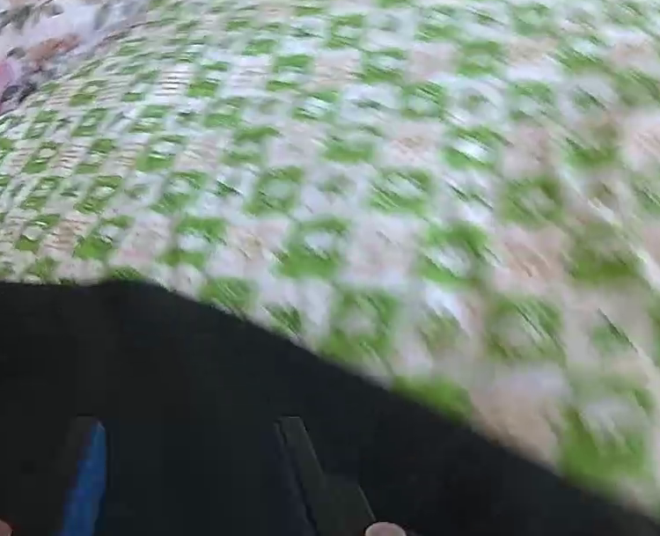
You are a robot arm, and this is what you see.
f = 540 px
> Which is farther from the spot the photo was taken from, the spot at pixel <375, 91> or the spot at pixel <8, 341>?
The spot at pixel <375, 91>
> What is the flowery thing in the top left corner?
It looks like a piece of fabric with a floral print.
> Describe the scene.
A large piece of fabric with a checkered pattern of green, white and pale beige fills most of the view, somewhat blurred. A plain black area, possibly dark cloth, covers the bottom, with the gripper's dark and blue parts showing in front of it. A different, floral-looking patterned fabric is visible in the top left corner.
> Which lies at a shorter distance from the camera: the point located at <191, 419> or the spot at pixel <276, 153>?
The point located at <191, 419>
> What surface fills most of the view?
Patterned fabric, possibly bedding
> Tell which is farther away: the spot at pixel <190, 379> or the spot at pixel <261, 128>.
The spot at pixel <261, 128>
